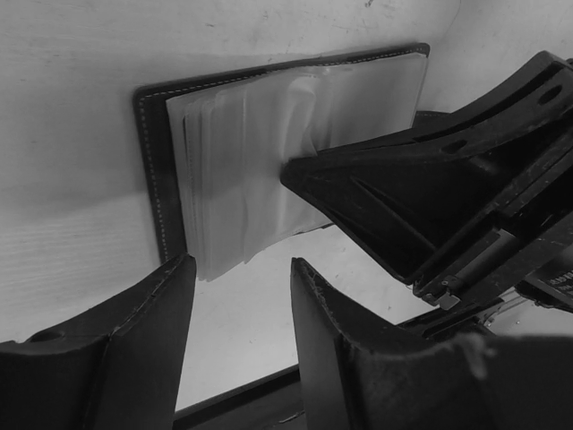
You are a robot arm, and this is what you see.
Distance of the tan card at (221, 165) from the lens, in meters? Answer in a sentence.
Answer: The distance from the camera to the tan card at (221, 165) is 0.176m.
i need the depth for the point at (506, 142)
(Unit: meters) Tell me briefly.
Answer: The point at (506, 142) is at a depth of 0.150m.
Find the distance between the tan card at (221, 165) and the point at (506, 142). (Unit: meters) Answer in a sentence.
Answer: As the crow flies, the tan card at (221, 165) to the point at (506, 142) is 0.114m.
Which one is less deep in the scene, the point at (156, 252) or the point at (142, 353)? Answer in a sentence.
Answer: Out of the point at (156, 252) and the point at (142, 353), closest to the camera is the point at (142, 353).
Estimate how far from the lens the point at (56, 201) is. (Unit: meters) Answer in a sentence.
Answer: Relative to the camera, the point at (56, 201) sits at a depth of 0.147m.
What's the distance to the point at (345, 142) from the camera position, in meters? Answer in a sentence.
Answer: The range from the camera to the point at (345, 142) is 0.211m.
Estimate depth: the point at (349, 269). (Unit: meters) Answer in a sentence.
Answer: The range from the camera to the point at (349, 269) is 0.309m.
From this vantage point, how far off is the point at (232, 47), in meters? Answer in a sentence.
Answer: In camera coordinates, the point at (232, 47) has a depth of 0.155m.
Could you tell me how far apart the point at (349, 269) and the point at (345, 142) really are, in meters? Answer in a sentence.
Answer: distance from the point at (349, 269) to the point at (345, 142) is roughly 0.129m
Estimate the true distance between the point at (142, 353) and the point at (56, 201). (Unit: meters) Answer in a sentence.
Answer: The straight-line distance between the point at (142, 353) and the point at (56, 201) is 0.097m.
